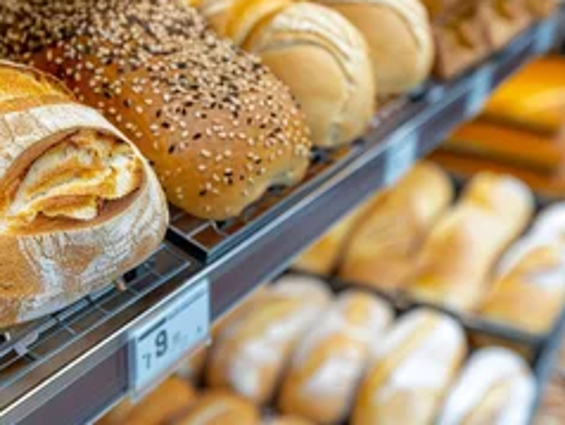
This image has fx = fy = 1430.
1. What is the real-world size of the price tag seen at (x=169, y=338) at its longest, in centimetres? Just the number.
6.5
